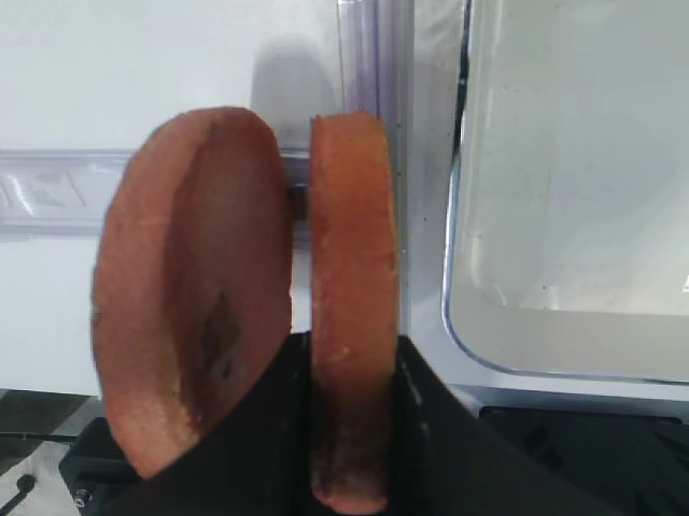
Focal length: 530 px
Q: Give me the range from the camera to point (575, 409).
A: The distance from the camera to point (575, 409) comes out to 51.6 cm.
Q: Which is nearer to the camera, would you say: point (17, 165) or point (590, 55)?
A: Of point (17, 165) and point (590, 55), the camera is closer to point (590, 55).
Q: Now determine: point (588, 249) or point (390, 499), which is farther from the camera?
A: Between point (588, 249) and point (390, 499), the object deeper in the scene is point (588, 249).
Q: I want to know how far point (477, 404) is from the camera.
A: Seen from the camera, point (477, 404) lies at a depth of 53.1 cm.
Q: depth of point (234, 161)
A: Point (234, 161) is at a depth of 12.6 cm.
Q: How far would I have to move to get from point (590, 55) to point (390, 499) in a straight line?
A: Point (590, 55) and point (390, 499) sit about 12.8 cm from each other.
